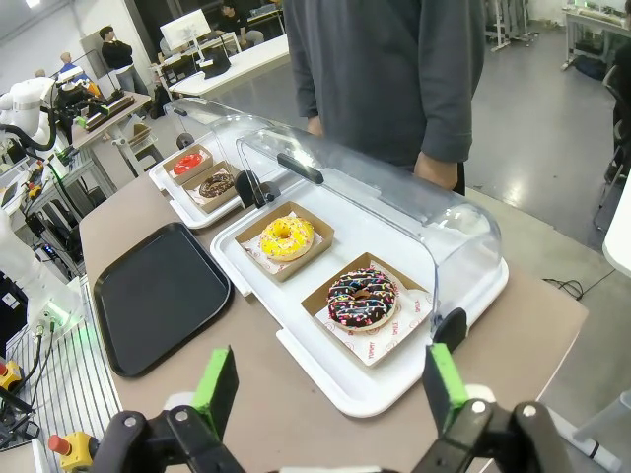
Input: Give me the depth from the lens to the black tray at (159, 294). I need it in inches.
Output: 24.9
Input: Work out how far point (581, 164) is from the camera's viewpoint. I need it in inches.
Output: 66.5
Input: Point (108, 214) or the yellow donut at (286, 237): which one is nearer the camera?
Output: yellow donut at (286, 237)
